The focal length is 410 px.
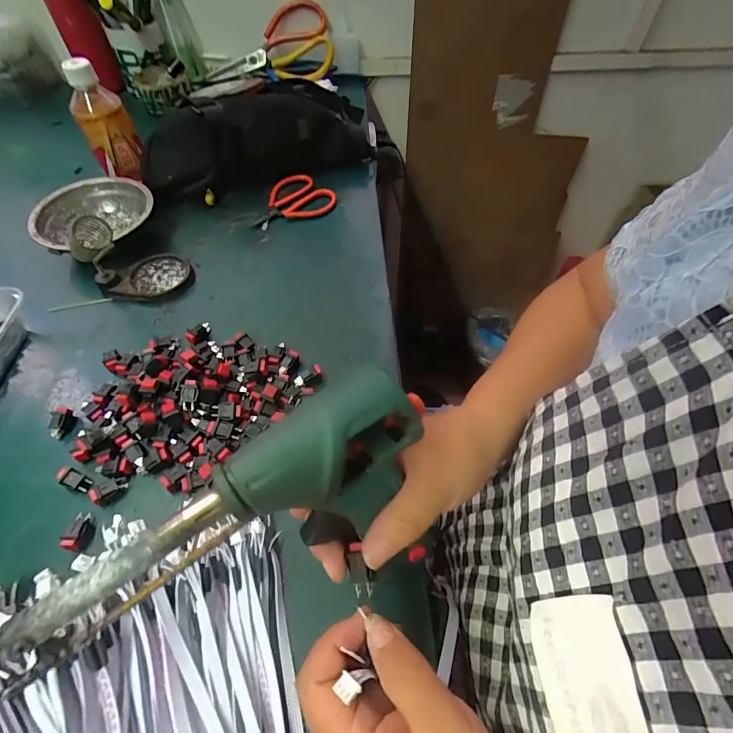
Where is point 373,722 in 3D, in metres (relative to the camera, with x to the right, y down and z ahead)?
(0.003, 0.155, 0.180)

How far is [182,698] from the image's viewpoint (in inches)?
9.13

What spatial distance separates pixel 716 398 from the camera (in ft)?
0.522

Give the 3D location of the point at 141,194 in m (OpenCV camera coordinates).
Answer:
(-0.266, -0.204, 0.490)

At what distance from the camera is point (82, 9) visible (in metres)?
0.578

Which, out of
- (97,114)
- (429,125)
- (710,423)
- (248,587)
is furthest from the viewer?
(429,125)

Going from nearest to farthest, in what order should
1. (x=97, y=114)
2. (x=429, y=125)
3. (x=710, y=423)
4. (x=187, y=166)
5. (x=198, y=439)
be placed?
1. (x=710, y=423)
2. (x=198, y=439)
3. (x=97, y=114)
4. (x=187, y=166)
5. (x=429, y=125)

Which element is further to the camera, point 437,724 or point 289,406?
point 289,406

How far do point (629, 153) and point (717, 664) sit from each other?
88.5 cm

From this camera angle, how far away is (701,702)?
14.1cm

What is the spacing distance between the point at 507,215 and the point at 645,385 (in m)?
0.758

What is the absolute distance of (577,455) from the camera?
197 millimetres

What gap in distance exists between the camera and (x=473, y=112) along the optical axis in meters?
0.779

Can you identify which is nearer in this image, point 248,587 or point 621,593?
point 621,593

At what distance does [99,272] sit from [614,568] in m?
0.484

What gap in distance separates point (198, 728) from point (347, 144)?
0.576 metres

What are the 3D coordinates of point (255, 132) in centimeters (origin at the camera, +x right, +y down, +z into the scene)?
(-13.5, -28.6, 50.5)

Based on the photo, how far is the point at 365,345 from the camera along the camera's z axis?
15.78 inches

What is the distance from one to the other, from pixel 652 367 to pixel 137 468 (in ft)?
1.137

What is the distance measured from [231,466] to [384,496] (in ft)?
0.265

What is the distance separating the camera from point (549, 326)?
1.041 feet

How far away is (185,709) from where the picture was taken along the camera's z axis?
0.230m

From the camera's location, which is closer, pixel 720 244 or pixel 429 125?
pixel 720 244
